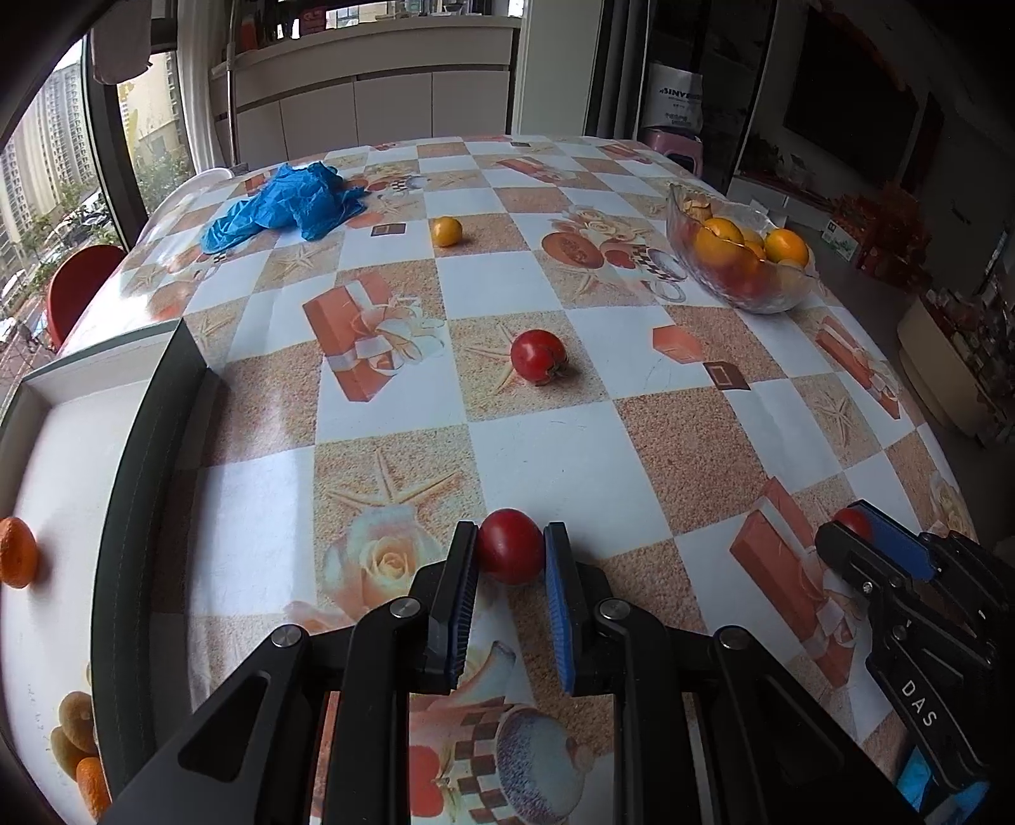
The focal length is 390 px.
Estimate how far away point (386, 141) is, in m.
1.122
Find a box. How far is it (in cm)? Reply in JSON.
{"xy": [773, 545], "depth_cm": 13.2}
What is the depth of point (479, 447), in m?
0.151
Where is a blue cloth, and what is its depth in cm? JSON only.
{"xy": [308, 198], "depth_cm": 24.2}
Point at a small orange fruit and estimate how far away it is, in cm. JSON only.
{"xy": [784, 244], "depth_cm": 20.9}
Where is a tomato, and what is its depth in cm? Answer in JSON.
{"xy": [537, 350], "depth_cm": 15.7}
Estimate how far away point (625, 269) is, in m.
0.237
